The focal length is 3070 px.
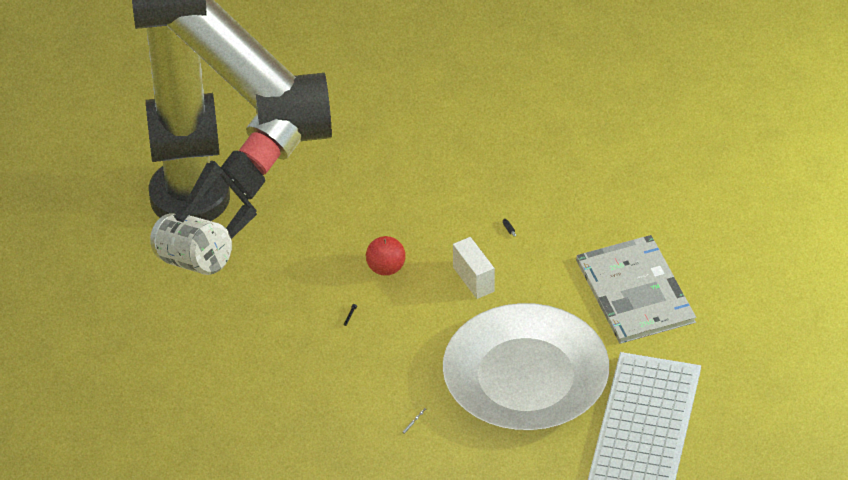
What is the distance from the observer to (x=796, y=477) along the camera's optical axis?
4709 millimetres

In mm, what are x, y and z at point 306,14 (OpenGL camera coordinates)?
(-208, 400, -5439)

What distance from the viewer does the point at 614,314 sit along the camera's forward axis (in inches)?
193.92

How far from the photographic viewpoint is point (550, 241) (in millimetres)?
5055

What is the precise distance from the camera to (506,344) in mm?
4899

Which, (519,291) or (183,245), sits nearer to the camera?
(183,245)

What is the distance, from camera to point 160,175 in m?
5.126

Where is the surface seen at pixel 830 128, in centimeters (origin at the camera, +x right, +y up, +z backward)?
(69.1, 19.0, -522.1)

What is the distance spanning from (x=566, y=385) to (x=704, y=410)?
220 mm

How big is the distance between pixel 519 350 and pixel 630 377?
0.186 m

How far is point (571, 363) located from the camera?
4869mm

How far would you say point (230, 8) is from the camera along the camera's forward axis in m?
5.453

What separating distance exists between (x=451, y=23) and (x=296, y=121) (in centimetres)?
76.9

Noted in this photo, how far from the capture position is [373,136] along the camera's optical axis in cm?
522.8

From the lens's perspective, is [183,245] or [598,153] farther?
[598,153]

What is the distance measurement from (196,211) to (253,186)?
372mm
